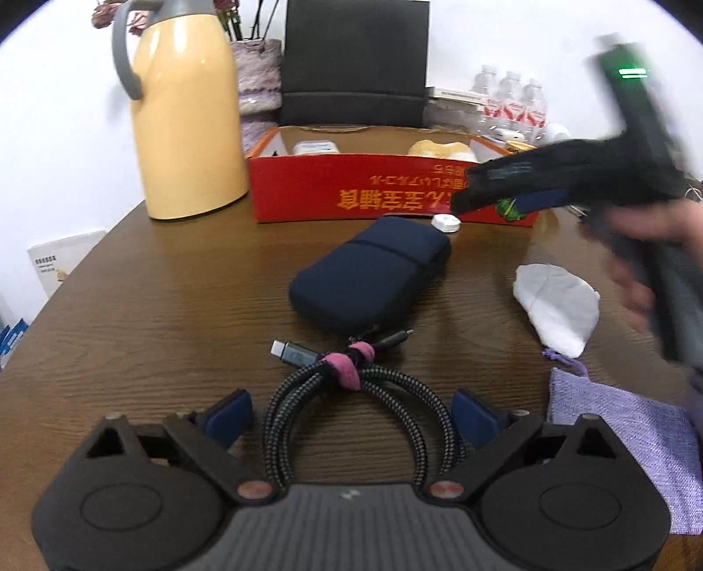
what is distance of the point at (x=524, y=432) to the camera
Answer in a sentence.
Answer:
The camera is separated from the point at (x=524, y=432) by 8.0 cm.
Could you figure out which of the pink strap located at (x=343, y=370) and the single navy zip case located at (x=374, y=281) is farther away? Answer in a sentence.
Answer:
When the pink strap located at (x=343, y=370) and the single navy zip case located at (x=374, y=281) are compared by camera distance, the farther is the single navy zip case.
Who is nearer to the camera, the point at (x=420, y=273) or the point at (x=287, y=420)? Answer in a sentence.
Answer:
For the point at (x=420, y=273) versus the point at (x=287, y=420), closer to the camera is the point at (x=287, y=420).
Depth reading at the point at (x=366, y=198)? Answer in a sentence.
Answer:
The camera is separated from the point at (x=366, y=198) by 30.7 cm.
I want to know how far the point at (x=182, y=129) is from the camera. Tell me briefly.
Answer:
The point at (x=182, y=129) sits 27.2 cm from the camera.
quick q: the point at (x=522, y=254) under 40 cm from the cam? True or false?
Answer:
true
What's the camera depth reading for the point at (x=240, y=216)? Answer in a sentence.
Answer:
The point at (x=240, y=216) has a depth from the camera of 33.3 cm.
Distance, the pink strap located at (x=343, y=370) to the single navy zip case located at (x=374, y=281)? Answer in a sentence.
Answer:
Measured point to point, the pink strap located at (x=343, y=370) and the single navy zip case located at (x=374, y=281) are 6.4 cm apart.
